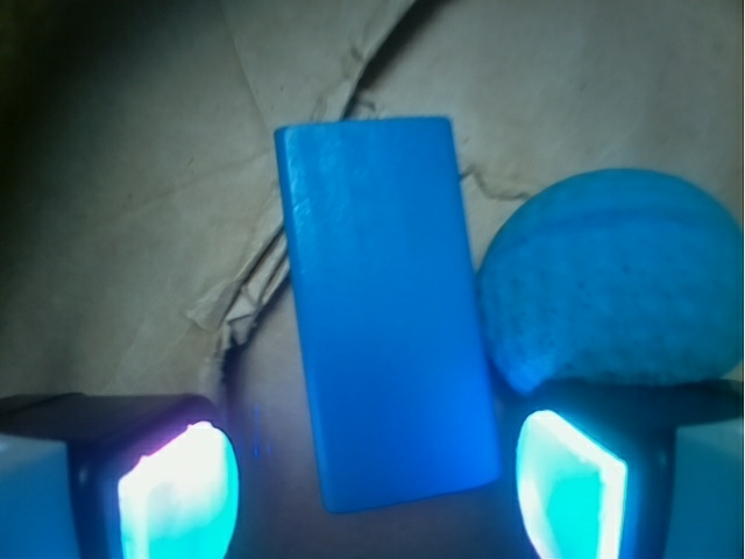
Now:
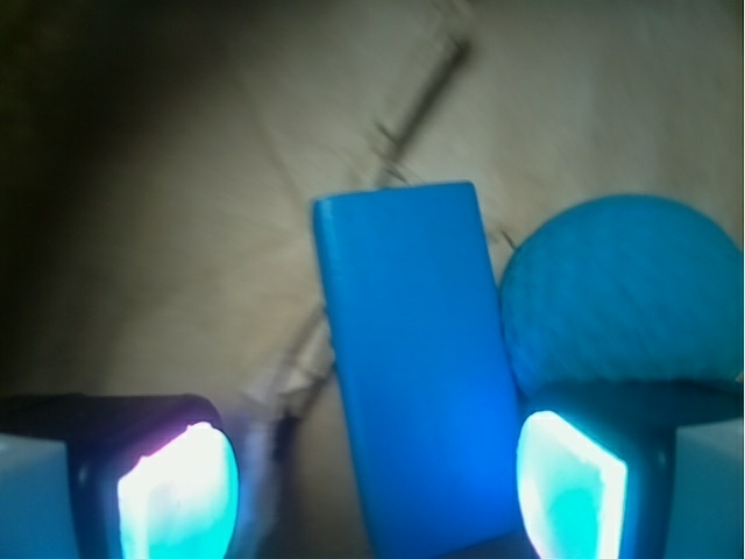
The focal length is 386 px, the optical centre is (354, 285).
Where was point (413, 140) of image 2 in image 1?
[390, 69]
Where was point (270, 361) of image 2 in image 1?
[216, 288]
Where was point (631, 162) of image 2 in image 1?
[617, 113]
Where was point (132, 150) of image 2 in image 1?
[101, 64]
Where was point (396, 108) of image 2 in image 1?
[374, 34]
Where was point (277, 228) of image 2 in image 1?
[238, 151]
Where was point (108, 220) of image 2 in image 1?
[70, 134]
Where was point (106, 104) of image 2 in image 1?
[83, 19]
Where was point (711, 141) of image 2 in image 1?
[705, 101]
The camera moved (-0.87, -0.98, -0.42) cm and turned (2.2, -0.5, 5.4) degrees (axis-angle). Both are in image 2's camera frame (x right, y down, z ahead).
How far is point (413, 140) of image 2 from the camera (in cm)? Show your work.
Same point in image 1: (390, 69)
Lens distortion: small
With the camera's turn undone = (390, 69) rotated by (-2.2, 0.5, -5.4) degrees = (373, 85)
Parallax in y = 85 - 140 = -55 px
Pixels from centre = 85 - 285 = -200 px
Depth = (focal length * move down - pixels from centre * move ahead) / parallax = (386 * (-0.98) - (-200) * (-0.42)) / (-55) = (-378.28 - 84) / (-55) = -462.28 / (-55) = 8.4 cm
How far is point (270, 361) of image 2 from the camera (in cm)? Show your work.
Same point in image 1: (216, 288)
Lens distortion: small
With the camera's turn undone = (216, 288) rotated by (-2.2, 0.5, -5.4) degrees = (221, 316)
Parallax in x = 221 - 270 = -49 px
Pixels from centre = 221 - 354 = -133 px
Depth = (focal length * move right - pixels from centre * move ahead) / parallax = (386 * (-0.87) - (-133) * (-0.42)) / (-49) = (-335.82 - 55.86) / (-49) = -391.68 / (-49) = 8.0 cm
